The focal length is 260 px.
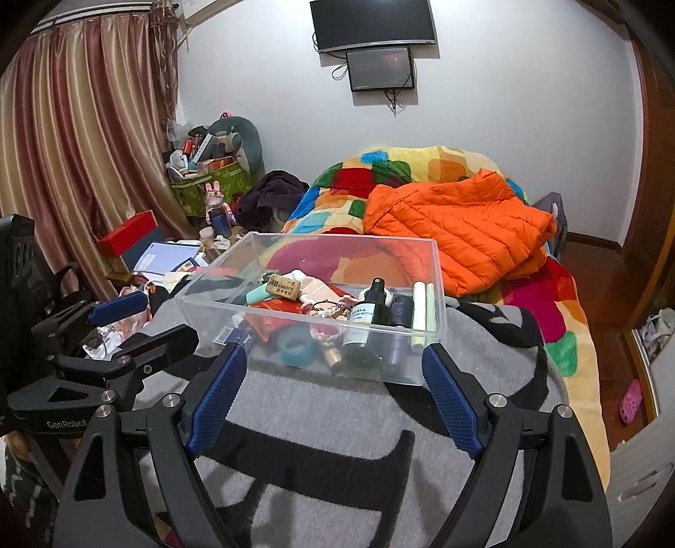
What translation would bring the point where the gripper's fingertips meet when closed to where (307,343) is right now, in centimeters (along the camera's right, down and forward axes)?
(-2.1, 1.7, 8.5)

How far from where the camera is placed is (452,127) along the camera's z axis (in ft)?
4.321

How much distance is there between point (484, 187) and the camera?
0.553 meters

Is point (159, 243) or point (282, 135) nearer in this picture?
point (159, 243)

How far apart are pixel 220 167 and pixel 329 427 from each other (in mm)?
1809

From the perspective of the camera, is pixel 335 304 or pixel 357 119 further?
pixel 357 119

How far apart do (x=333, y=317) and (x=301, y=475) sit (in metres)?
0.167

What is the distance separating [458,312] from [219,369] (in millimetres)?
257

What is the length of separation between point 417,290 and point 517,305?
29.4cm

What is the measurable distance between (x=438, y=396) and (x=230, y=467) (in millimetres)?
173

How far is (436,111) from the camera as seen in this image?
128.9 cm

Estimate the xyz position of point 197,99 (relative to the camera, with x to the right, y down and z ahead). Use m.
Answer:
(-1.128, -1.513, 1.583)

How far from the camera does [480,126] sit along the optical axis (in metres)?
1.238

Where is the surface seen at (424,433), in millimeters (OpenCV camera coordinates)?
(75, 124, 175)

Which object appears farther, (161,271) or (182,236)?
(182,236)

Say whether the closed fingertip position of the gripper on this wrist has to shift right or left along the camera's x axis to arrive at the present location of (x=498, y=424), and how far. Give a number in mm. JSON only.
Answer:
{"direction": "right", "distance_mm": 50}

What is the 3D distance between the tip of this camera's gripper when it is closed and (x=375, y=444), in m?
0.107

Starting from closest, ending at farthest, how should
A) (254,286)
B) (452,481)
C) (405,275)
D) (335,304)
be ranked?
(452,481), (335,304), (405,275), (254,286)

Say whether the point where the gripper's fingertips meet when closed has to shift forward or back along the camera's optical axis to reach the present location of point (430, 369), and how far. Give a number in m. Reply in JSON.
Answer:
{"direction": "back", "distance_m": 0.026}

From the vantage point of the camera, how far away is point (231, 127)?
5.298 ft

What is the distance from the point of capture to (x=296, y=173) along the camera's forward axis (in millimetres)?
1838

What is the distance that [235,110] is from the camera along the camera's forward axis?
5.275ft

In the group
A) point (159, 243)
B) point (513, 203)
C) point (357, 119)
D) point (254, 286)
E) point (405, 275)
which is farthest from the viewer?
point (357, 119)

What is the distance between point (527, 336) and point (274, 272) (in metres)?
0.344

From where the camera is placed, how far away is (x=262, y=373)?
0.800ft

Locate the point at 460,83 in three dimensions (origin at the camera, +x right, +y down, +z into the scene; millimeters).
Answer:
(784, -1198, 1108)

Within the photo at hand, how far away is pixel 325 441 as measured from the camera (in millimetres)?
178
